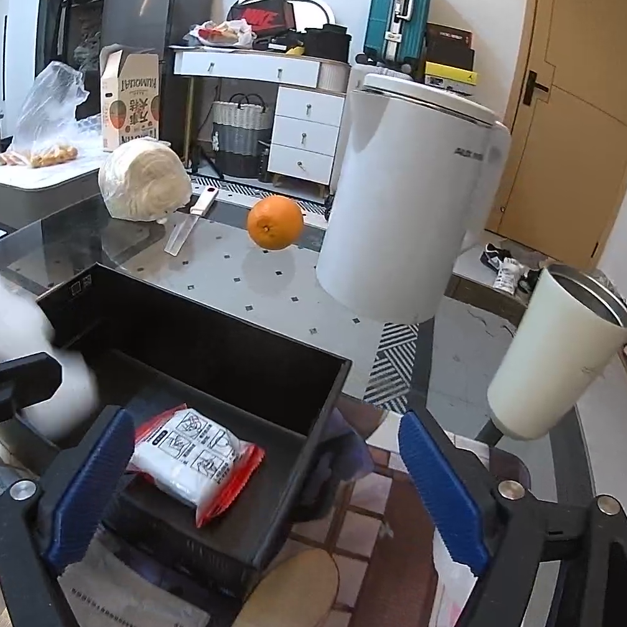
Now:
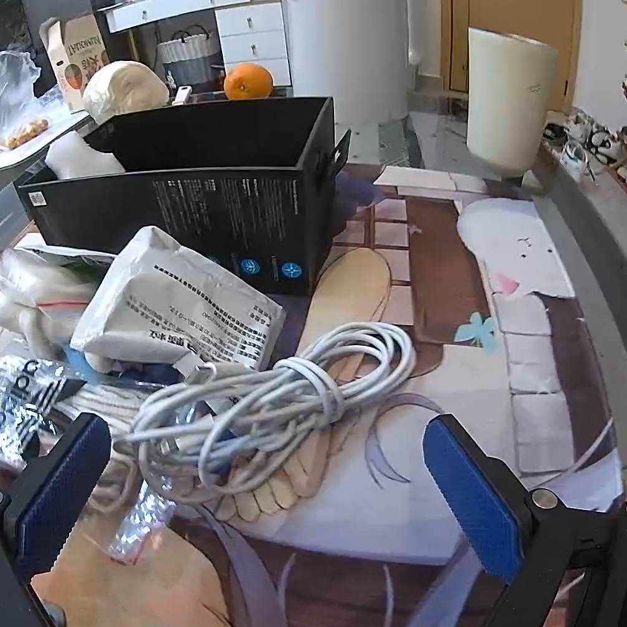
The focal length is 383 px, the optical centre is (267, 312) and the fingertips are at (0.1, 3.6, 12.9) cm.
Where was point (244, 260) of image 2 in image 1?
[181, 566]
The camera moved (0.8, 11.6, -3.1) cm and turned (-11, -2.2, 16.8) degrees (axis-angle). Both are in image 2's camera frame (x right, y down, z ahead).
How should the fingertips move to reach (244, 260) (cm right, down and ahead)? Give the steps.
In image 1: (181, 566)
Lens distortion: too large to triangulate
Depth by eye ≈ 19.0 cm
Right of the camera = (x - centre x) × depth / focal length = (244 - 267) × 19.0 / 383 = -1.1 cm
Down from the camera = (y - centre y) × depth / focal length = (260 - 312) × 19.0 / 383 = -2.6 cm
Offset = (right, down, depth) - fingertips = (-1.1, -2.6, 19.0) - (0.1, 3.6, 12.9) = (-1.2, -6.2, 6.1) cm
If I closed now, would that point be between the fingertips? no
